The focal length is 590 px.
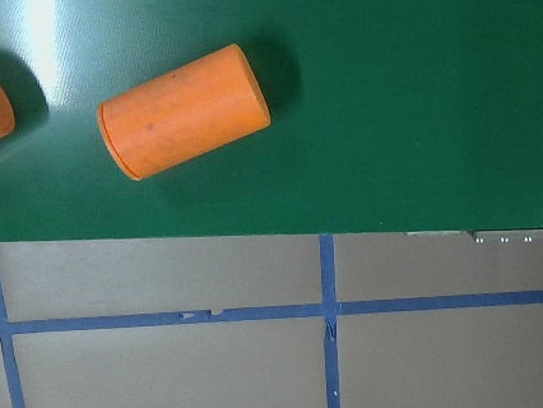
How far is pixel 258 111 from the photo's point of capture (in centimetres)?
30.5

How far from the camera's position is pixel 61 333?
45.2 cm

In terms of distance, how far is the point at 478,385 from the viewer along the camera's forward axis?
43.9 centimetres

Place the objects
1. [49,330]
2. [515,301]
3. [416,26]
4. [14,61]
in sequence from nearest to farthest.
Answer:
[416,26] < [14,61] < [515,301] < [49,330]

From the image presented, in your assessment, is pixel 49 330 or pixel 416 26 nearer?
pixel 416 26

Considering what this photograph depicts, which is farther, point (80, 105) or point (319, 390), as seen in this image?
point (319, 390)

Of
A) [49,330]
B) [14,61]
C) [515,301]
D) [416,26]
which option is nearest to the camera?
[416,26]

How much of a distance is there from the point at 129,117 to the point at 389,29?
147mm

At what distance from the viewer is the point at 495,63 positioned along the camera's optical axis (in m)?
0.323

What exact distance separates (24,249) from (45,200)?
3.93 inches

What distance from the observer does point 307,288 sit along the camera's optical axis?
43.2cm

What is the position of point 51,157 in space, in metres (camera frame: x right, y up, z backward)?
(-0.128, 0.027, -0.354)

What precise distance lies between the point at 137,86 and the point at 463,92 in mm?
178

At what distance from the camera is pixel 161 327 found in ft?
1.462

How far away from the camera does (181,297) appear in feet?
1.443

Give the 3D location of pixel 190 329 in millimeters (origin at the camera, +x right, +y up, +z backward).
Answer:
(-61, -94, -445)

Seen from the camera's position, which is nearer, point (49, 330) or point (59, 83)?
point (59, 83)

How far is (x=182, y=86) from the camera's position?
1.016 ft

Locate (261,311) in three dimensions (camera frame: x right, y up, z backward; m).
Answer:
(-0.007, -0.080, -0.438)

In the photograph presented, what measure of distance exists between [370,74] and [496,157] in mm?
86

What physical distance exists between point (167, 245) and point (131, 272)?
34mm

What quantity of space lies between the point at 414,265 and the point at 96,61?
0.821ft

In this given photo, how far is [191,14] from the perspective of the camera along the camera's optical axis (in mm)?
333
